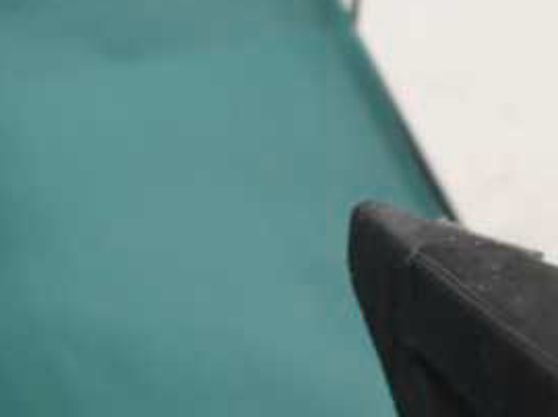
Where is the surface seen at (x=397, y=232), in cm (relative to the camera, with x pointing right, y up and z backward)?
(1.3, -0.3, -14.8)

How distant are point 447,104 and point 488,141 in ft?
0.228

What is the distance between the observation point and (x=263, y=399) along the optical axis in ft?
1.485

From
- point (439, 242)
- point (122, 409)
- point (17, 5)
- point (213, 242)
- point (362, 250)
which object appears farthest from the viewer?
point (17, 5)

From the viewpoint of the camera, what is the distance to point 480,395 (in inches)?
4.96

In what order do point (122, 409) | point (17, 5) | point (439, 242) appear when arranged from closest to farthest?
1. point (439, 242)
2. point (122, 409)
3. point (17, 5)

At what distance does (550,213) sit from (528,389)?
1.407 meters

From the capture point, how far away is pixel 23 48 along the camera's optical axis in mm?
542

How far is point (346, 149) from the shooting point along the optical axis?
52.6 cm

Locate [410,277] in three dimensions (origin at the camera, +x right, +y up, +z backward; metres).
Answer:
(0.014, -0.007, -0.143)

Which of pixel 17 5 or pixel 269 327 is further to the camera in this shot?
pixel 17 5

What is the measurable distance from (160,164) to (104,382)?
0.327ft

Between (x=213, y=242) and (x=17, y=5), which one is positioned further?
(x=17, y=5)

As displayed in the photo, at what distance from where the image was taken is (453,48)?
1.640 meters

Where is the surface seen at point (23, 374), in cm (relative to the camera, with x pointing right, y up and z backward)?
(-8.8, -5.8, -44.8)

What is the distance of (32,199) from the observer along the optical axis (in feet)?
1.623

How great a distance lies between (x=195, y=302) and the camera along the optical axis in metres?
0.474

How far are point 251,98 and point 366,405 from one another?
14.5 centimetres

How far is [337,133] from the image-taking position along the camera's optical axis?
531 millimetres

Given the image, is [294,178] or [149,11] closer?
[294,178]

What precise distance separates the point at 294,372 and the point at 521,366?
0.349 metres

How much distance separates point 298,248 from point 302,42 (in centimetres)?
10.9

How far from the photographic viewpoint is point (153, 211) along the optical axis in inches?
19.57
